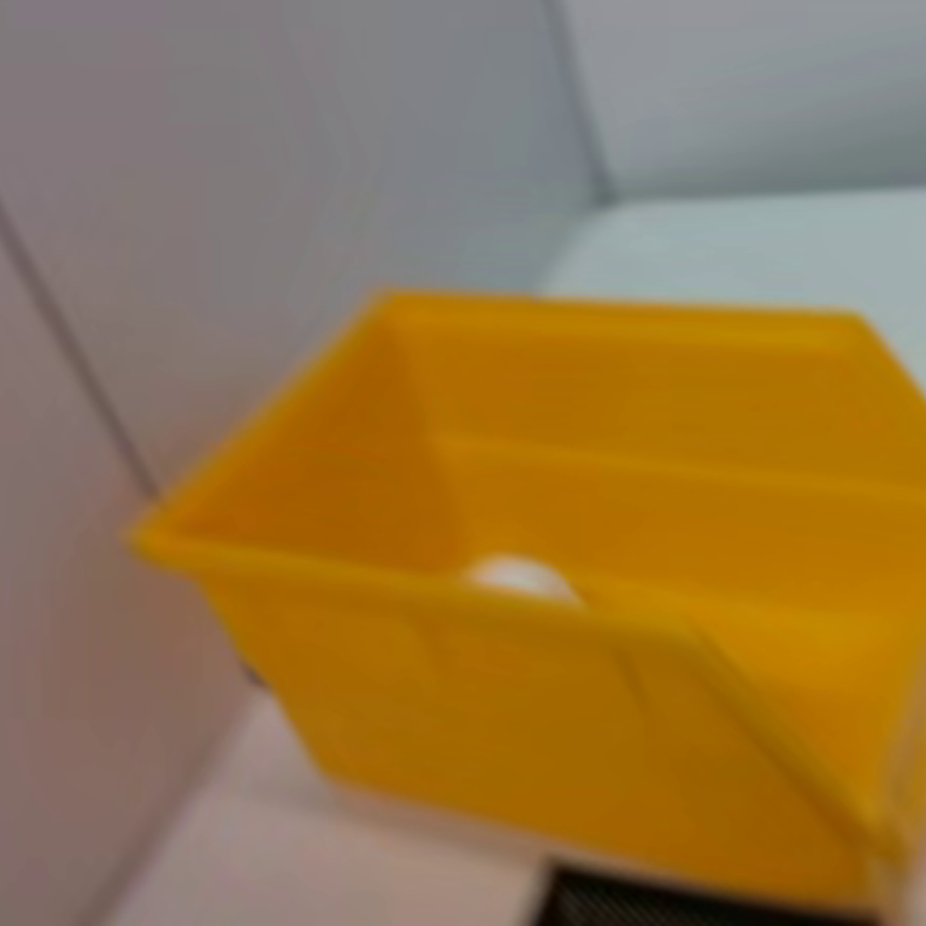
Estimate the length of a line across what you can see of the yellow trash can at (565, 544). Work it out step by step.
Real size ≈ 17.1 cm
Edges: (497, 818), (625, 307)
Size in the image = √((625 - 497)² + (818 - 307)²) = 527 px
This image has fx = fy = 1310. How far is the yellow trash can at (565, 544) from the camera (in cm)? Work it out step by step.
Distance from the camera = focal length · real size / size in the image = 1310 · 17.1 / 527 = 42.5 cm
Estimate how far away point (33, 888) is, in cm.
40.1
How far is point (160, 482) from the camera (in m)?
0.444
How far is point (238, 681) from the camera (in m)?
0.489
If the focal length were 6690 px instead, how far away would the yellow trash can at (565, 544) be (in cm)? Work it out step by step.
Distance from the camera = focal length · real size / size in the image = 6690 · 17.1 / 527 = 217.1 cm
